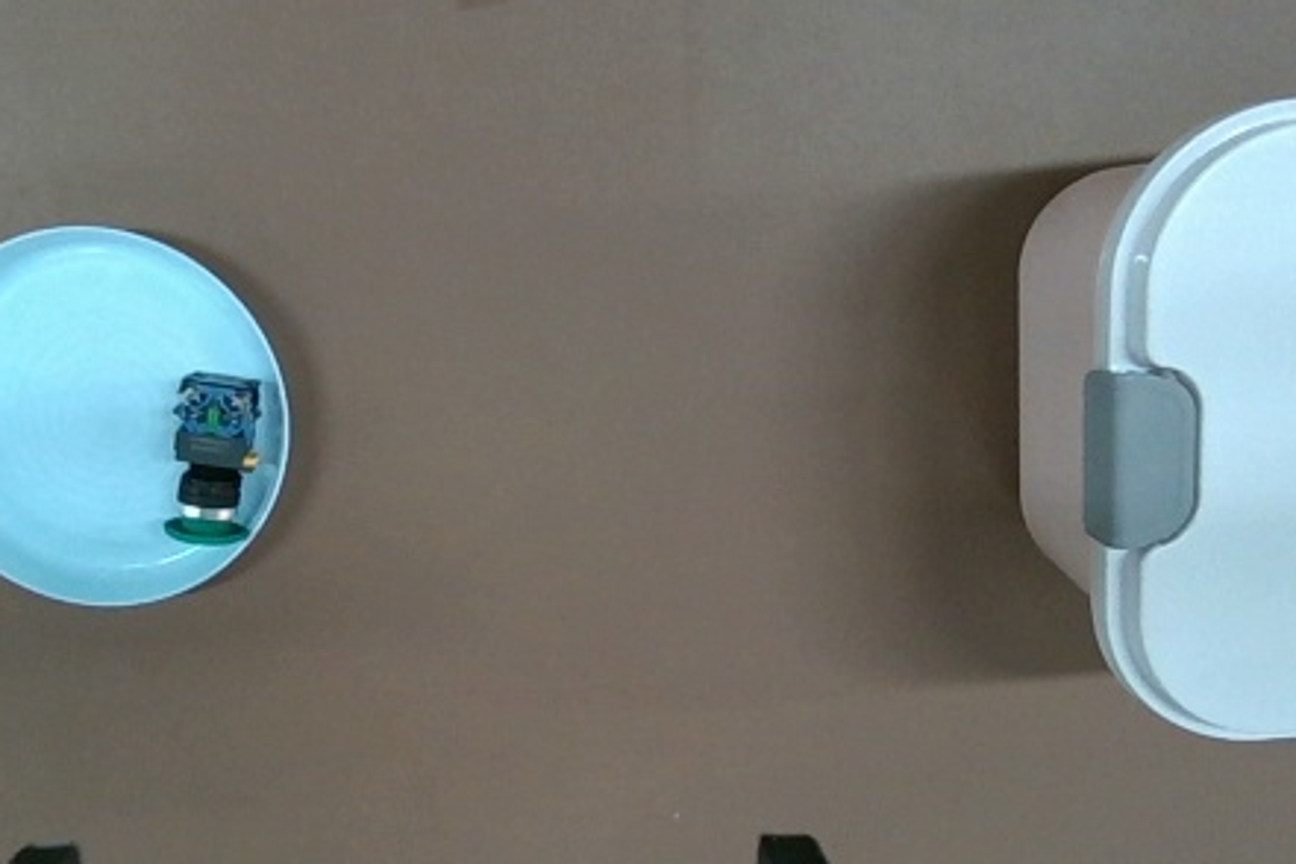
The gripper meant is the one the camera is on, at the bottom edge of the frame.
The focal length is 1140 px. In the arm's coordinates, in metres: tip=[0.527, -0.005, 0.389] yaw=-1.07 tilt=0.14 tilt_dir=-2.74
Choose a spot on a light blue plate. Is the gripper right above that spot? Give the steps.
Light blue plate: at (57, 345)
Spot straight below the gripper: (489, 374)
Gap right in the image ≈ -0.208 m
Gap up in the image ≈ 0.019 m
Image right, in the arm's axes = (cos(yaw), sin(yaw)) = (cos(-1.07), sin(-1.07)) = (0.480, -0.877)
Image up, in the arm's axes = (-sin(yaw), cos(yaw)) = (0.877, 0.480)
Move = gap right × image right + gap up × image up = -0.208 × (0.480, -0.877) + 0.019 × (0.877, 0.480) = (-0.083, 0.192) m
New position = tip + move = (0.527, -0.005) + (-0.083, 0.192) = (0.444, 0.187) m
Distance to move = √((-0.083)² + 0.192²) = 0.209 m
Lined up (within 0.02 m)? 0.209 ≥ 0.02, so no
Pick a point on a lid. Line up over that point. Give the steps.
Lid: at (1259, 498)
Spot straight below the gripper: (489, 374)
Gap right in the image ≈ 0.278 m
Gap up in the image ≈ -0.022 m
Image right, in the arm's axes = (cos(yaw), sin(yaw)) = (cos(-1.07), sin(-1.07)) = (0.480, -0.877)
Image up, in the arm's axes = (-sin(yaw), cos(yaw)) = (0.877, 0.480)
Move = gap right × image right + gap up × image up = 0.278 × (0.480, -0.877) + (-0.022) × (0.877, 0.480) = (0.114, -0.254) m
New position = tip + move = (0.527, -0.005) + (0.114, -0.254) = (0.641, -0.259) m
Distance to move = √(0.114² + (-0.254)²) = 0.278 m
Lined up to begin with (within 0.02 m)? 0.278 ≥ 0.02, so no
